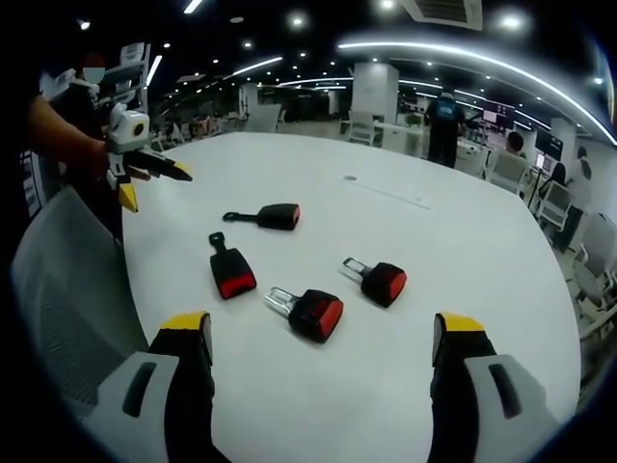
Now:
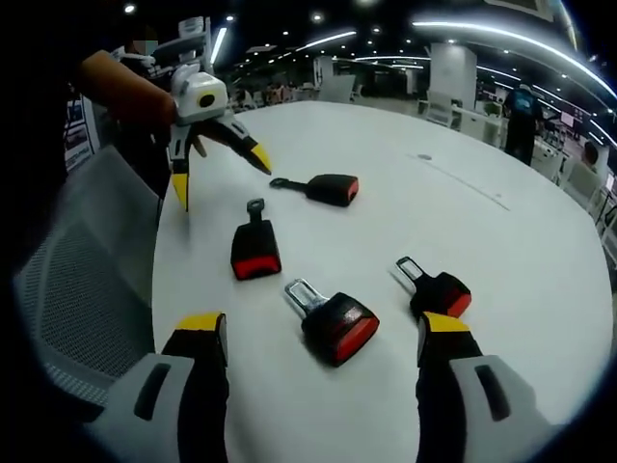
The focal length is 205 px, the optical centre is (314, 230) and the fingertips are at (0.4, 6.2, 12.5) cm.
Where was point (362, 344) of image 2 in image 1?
[335, 321]
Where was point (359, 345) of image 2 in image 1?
[334, 322]
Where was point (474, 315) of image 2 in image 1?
[414, 289]
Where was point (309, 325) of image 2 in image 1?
[294, 315]
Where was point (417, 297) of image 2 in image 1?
[365, 284]
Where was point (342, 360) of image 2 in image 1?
[325, 337]
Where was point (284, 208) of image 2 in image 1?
[242, 238]
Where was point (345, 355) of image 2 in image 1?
[326, 330]
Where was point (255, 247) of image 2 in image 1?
[232, 270]
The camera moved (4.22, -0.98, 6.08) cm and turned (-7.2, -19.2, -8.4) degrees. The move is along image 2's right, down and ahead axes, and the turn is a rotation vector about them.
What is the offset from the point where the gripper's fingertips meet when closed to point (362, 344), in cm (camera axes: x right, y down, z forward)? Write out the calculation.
Same point in image 1: (335, 321)
Lens distortion: too large to triangulate
Estimated depth ≈ 14.2 cm
Right of the camera ≈ 3.8 cm
Down from the camera ≈ 9.1 cm
Offset = (right, down, depth) − fingertips = (3.8, 9.1, 14.2) − (0.4, 6.2, 12.5) = (3.4, 2.9, 1.7) cm
If I closed now, would that point be between the fingertips? no
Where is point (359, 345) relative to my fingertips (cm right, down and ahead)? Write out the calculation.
Same point in image 1: (334, 322)
Lens distortion: too large to triangulate
Estimated depth ≈ 13.9 cm
Right of the camera ≈ 3.5 cm
Down from the camera ≈ 9.0 cm
Offset = (right, down, depth) − fingertips = (3.5, 9.0, 13.9) − (0.4, 6.2, 12.5) = (3.1, 2.8, 1.4) cm
If I closed now, would that point be between the fingertips? no
